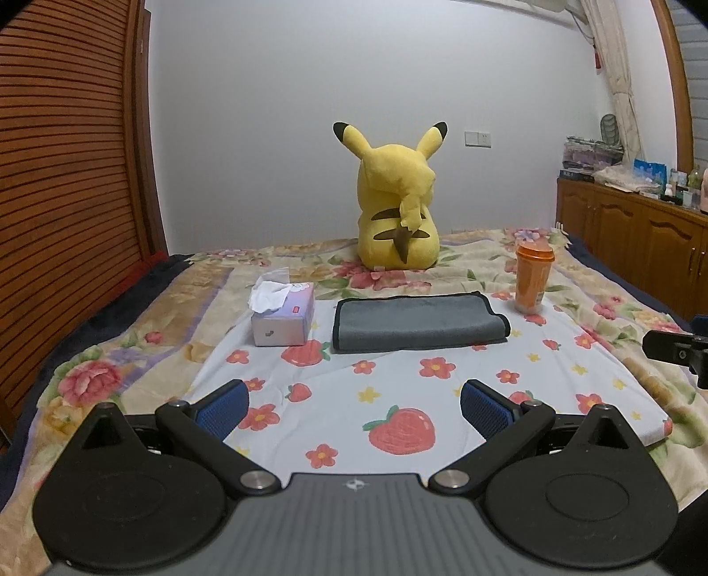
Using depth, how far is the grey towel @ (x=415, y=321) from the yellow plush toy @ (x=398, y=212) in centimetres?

40.7 cm

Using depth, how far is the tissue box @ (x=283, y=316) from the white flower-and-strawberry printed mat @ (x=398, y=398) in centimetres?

22.9 cm

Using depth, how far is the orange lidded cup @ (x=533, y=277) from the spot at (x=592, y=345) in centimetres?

17.6 cm

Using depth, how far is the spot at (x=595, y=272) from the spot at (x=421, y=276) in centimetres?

59.1 cm

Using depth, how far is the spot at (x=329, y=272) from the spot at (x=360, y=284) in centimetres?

15.1 cm

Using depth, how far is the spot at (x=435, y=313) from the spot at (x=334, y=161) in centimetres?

140.9 cm

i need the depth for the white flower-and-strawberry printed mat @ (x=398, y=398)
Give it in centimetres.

41.1 cm

